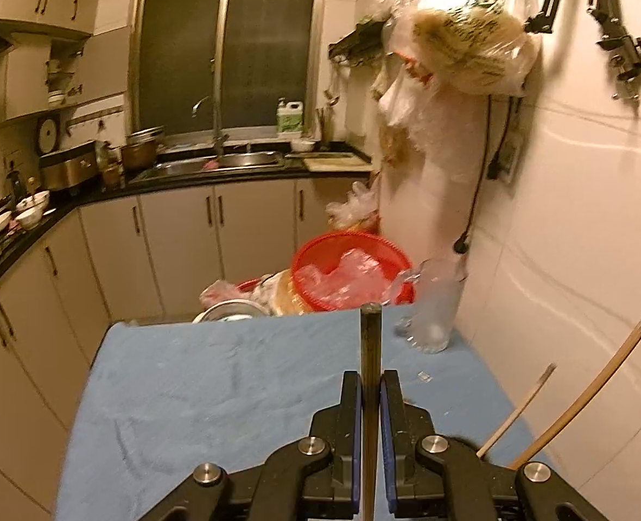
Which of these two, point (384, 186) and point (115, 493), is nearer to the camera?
point (115, 493)

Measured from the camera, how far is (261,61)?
1714mm

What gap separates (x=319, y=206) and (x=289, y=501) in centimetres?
148.3

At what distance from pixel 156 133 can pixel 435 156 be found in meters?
1.542

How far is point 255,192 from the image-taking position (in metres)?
1.437

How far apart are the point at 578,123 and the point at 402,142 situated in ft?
2.266

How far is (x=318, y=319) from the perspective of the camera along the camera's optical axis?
0.628 m

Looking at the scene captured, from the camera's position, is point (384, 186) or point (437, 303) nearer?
point (437, 303)

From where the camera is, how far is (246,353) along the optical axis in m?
0.541

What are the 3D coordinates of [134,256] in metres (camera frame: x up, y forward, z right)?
(0.041, 1.471, -0.925)

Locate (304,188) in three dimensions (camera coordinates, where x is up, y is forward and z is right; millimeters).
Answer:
(320, 1461, -76)

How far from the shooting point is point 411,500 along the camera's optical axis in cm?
5.7

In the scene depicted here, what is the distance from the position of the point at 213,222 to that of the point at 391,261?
2.876 feet

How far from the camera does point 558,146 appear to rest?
0.431 meters

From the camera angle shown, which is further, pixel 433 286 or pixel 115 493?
pixel 433 286

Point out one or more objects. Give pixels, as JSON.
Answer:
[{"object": "glass", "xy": [434, 302]}]

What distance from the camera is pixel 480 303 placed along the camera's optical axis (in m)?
0.699

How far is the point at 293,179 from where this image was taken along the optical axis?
1.435 m
